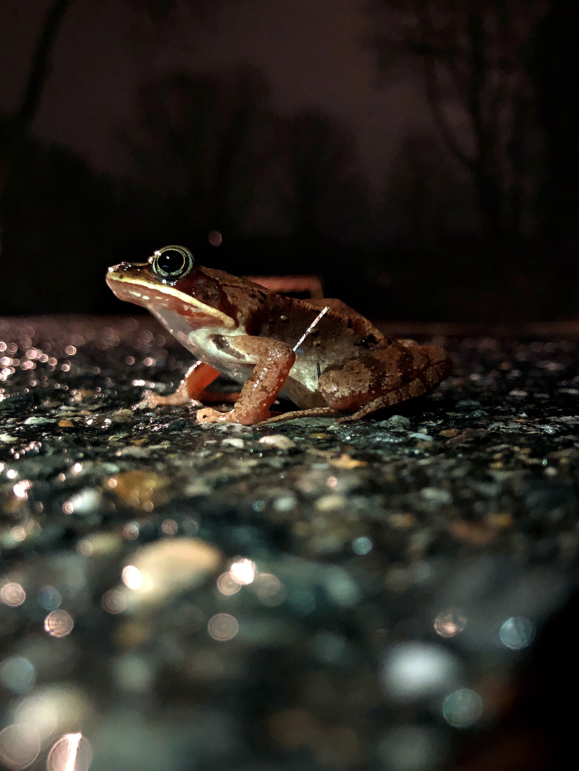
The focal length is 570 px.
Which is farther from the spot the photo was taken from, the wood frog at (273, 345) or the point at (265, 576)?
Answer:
wood frog at (273, 345)
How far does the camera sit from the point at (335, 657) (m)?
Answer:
0.038
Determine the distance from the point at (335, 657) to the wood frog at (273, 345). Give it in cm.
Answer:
4.7
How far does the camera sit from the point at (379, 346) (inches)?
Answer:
3.3
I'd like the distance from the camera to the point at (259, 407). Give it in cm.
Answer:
7.5
